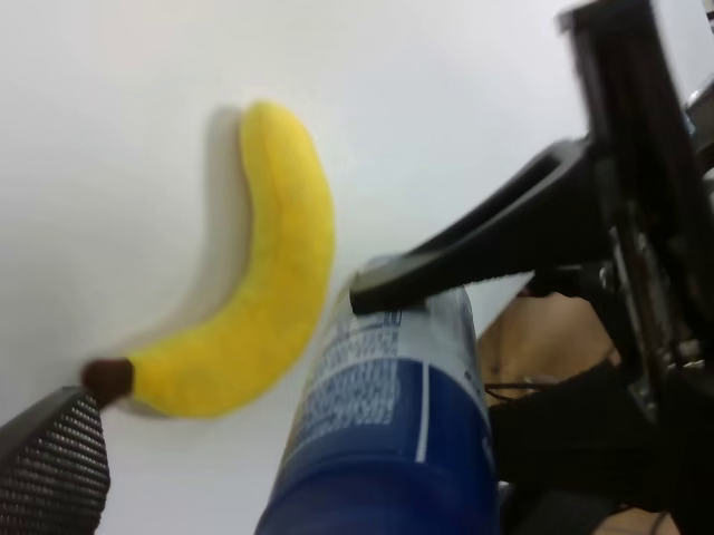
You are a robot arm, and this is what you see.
1. Range to the spot at pixel [437, 488]?
~12.7 cm
2. Range to the spot at pixel [644, 73]?
~16.1 cm
3. Range to the spot at pixel [351, 89]?
~42.6 cm
4. Range to the spot at pixel [37, 349]?
~31.9 cm
5. Range to the spot at pixel [123, 64]?
~34.1 cm
